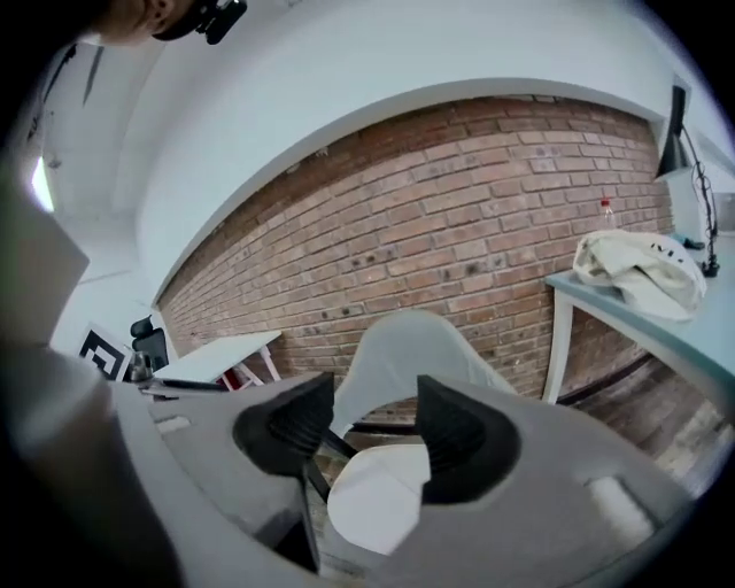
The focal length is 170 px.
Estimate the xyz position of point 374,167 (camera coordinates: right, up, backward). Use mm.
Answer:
(9, 444, -546)

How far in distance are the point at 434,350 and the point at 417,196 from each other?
1.618 ft

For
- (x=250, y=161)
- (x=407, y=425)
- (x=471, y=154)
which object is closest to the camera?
(x=471, y=154)

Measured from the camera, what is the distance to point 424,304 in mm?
625

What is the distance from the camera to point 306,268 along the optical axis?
0.718 meters

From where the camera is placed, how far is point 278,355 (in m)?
0.913

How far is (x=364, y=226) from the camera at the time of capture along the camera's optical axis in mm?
612

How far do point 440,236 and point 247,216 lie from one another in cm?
91.4

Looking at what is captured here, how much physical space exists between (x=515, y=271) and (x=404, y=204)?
1.489ft

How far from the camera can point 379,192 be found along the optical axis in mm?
567

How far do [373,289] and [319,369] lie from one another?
1.754ft

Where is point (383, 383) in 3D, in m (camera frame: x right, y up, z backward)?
(0.032, -0.278, -0.489)

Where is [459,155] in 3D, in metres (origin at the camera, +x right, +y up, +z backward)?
(0.295, 0.458, -0.463)

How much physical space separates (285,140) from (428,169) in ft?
1.682

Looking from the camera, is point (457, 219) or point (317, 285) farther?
point (317, 285)

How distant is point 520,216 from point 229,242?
1.385 meters

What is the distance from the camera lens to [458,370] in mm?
413

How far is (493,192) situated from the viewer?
0.468 m

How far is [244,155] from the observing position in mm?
513

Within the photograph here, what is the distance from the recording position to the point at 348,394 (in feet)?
1.491

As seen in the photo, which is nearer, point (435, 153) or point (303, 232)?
point (435, 153)

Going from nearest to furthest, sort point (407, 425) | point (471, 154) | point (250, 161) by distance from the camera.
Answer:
1. point (471, 154)
2. point (250, 161)
3. point (407, 425)
